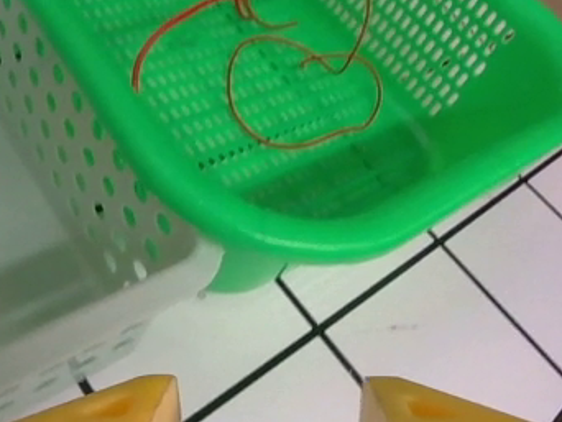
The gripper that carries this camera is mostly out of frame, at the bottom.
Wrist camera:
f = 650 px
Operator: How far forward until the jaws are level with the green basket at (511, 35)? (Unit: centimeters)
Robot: 28.3 cm.
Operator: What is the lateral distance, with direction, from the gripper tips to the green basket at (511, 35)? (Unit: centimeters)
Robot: Right: 13.4 cm.
